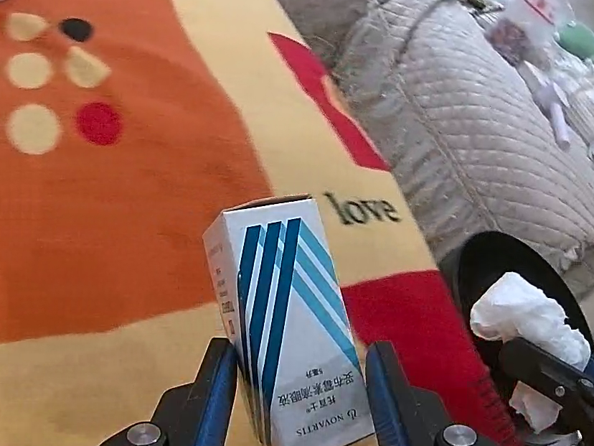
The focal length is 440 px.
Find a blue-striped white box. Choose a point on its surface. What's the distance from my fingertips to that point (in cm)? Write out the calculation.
Where the fingertips would meet: at (299, 363), depth ≈ 13.1 cm
Blue-striped white box: at (268, 256), depth ≈ 11.2 cm
Ahead = object depth - fingertip depth = 11.2 - 13.1 = -1.9 cm
Right of the fingertips ≈ -0.8 cm
Down from the fingertips ≈ -3.3 cm
Total distance = √(ahead² + right² + down²) = √((-1.9)² + (-0.8)² + (-3.3)²) = 3.9 cm
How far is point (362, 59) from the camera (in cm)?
110.6
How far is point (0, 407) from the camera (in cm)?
13.5
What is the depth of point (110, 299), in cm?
18.1
